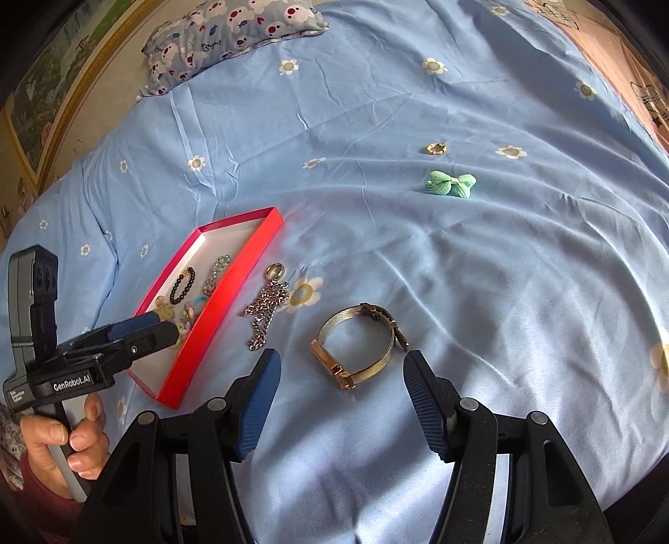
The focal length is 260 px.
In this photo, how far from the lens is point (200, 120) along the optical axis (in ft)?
1.590

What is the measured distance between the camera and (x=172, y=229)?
581mm

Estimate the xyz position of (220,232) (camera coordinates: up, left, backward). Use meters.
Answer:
(0.097, 0.212, -0.417)

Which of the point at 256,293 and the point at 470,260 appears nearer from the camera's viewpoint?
the point at 470,260

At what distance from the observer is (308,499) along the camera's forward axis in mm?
112

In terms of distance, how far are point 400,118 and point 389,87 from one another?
9.2 centimetres

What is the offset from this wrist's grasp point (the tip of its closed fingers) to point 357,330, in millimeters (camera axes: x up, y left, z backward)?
(5, -12, -55)

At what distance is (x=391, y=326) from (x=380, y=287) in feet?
0.147

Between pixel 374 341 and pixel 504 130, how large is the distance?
0.411m

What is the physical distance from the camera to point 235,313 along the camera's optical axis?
26.2cm

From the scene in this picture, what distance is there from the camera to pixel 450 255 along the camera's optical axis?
0.635 feet

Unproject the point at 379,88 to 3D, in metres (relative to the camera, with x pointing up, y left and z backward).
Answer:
(0.405, -0.080, -0.405)

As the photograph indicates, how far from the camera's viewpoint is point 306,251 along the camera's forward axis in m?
0.281

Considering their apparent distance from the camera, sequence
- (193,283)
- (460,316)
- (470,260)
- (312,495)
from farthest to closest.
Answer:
(193,283) > (470,260) > (460,316) > (312,495)

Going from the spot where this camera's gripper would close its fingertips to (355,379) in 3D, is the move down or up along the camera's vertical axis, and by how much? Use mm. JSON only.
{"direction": "down", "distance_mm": 19}

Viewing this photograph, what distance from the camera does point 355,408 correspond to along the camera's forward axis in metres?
0.140

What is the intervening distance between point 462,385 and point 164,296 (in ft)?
1.456

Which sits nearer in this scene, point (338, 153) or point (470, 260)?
point (470, 260)

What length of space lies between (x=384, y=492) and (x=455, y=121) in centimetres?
49.8

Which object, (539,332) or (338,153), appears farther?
(338,153)

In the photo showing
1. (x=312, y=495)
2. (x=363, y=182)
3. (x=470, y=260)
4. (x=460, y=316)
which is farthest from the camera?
(x=363, y=182)

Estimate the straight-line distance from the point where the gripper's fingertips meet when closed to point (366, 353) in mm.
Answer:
43

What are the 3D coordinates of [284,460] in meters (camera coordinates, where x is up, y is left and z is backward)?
(-0.105, 0.034, -0.127)

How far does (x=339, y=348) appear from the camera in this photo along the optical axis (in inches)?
7.07

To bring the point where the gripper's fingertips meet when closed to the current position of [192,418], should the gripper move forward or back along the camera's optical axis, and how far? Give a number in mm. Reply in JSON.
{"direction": "back", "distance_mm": 64}

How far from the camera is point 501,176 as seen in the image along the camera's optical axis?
213 mm

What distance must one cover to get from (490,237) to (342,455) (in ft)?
0.640
